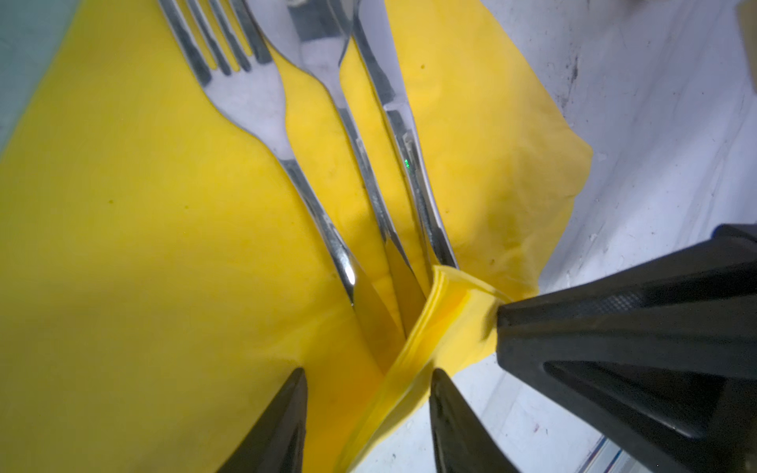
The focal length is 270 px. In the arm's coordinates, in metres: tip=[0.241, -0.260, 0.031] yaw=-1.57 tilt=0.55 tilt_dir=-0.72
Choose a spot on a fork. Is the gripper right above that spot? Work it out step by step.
Fork: at (245, 92)
Going straight down, the gripper lands at: (369, 387)
Gap right in the picture ≈ -0.037 m
Gap up in the picture ≈ 0.092 m
Picture right, in the arm's axes = (cos(yaw), sin(yaw)) = (cos(-1.57), sin(-1.57)) = (0.001, -1.000)
Picture up, in the arm's axes = (-sin(yaw), cos(yaw)) = (1.000, 0.001)
Move = gap right · picture right + gap up · picture up = -0.037 · (0.001, -1.000) + 0.092 · (1.000, 0.001) = (0.092, 0.037) m
Goal = tip + move = (0.241, -0.260) + (0.092, 0.037) = (0.333, -0.223) m
Length of the move = √(0.092² + 0.037²) = 0.099 m
Lined up (within 0.02 m)? 0.099 ≥ 0.02, so no
